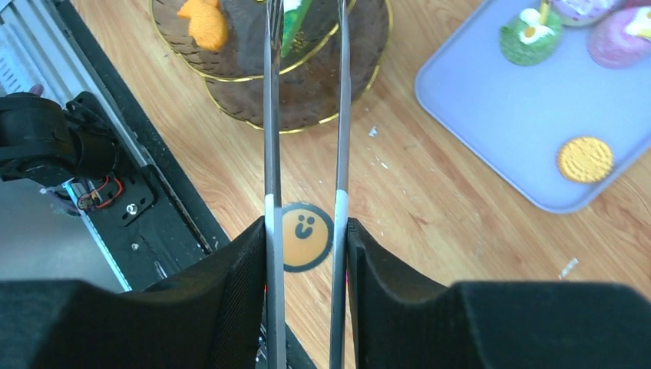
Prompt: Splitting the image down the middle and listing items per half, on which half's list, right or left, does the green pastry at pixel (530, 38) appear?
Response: right

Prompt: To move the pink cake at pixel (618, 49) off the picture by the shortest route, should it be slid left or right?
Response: right

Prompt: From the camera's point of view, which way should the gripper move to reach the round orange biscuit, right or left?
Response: right

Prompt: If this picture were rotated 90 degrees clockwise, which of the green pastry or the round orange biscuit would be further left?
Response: the round orange biscuit

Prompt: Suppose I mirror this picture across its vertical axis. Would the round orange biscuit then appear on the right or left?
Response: left

